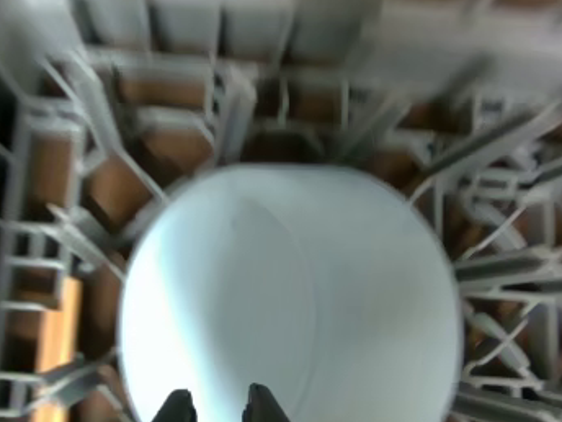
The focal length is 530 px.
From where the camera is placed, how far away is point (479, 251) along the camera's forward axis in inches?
10.41

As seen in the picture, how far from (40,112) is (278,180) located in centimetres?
13.8

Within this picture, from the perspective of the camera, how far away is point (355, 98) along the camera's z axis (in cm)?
27.4

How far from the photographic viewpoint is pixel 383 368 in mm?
164

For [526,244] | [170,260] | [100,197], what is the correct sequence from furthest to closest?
[526,244] > [100,197] > [170,260]

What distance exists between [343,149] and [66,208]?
0.137 metres

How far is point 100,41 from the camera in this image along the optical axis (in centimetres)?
25.1

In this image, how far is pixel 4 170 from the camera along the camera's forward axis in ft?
0.749

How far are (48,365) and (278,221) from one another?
0.405 ft

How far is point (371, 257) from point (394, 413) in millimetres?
47

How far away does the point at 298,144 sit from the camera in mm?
267

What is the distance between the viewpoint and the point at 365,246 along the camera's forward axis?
0.172 m

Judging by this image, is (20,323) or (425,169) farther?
(425,169)

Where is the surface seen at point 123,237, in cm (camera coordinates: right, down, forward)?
(-7.4, 1.3, 24.2)

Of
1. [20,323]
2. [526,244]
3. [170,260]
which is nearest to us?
[170,260]

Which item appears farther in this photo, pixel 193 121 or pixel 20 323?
pixel 193 121

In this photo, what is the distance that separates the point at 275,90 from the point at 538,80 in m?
0.122

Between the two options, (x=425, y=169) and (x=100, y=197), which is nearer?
(x=100, y=197)

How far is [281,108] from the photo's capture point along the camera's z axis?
26.6 cm

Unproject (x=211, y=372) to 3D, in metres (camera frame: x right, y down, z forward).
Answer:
(-0.021, 0.048, 0.156)

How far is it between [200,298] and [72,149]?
13.0 cm

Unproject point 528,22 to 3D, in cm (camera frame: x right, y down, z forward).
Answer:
(10.1, -7.8, 23.9)

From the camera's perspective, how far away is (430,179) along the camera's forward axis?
0.269m
